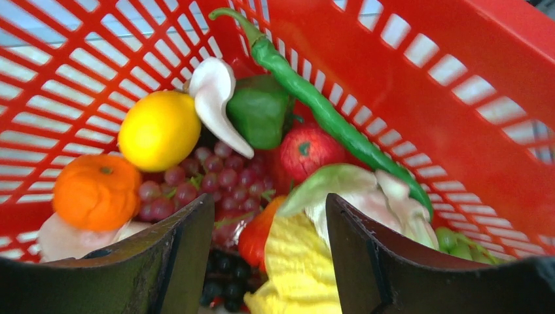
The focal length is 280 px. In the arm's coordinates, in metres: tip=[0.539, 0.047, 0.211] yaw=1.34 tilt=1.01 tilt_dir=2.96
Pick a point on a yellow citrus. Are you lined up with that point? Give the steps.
Yellow citrus: at (158, 135)
Going straight down, the gripper lands at: (282, 198)
Offset right in the image ≈ -0.106 m
Offset up in the image ≈ 0.055 m
Image right, in the arm's axes = (cos(yaw), sin(yaw)) = (cos(1.34), sin(1.34)) = (0.229, 0.973)
Image up, in the arm's axes = (-sin(yaw), cos(yaw)) = (-0.973, 0.229)
Move = offset right × image right + offset up × image up = -0.106 × (0.229, 0.973) + 0.055 × (-0.973, 0.229) = (-0.078, -0.091) m
Target = tip + move = (0.539, 0.047) + (-0.078, -0.091) = (0.461, -0.044) m
Length of the move = √((-0.078)² + (-0.091)²) = 0.120 m
Lined up (within 0.02 m)? 0.120 ≥ 0.02, so no
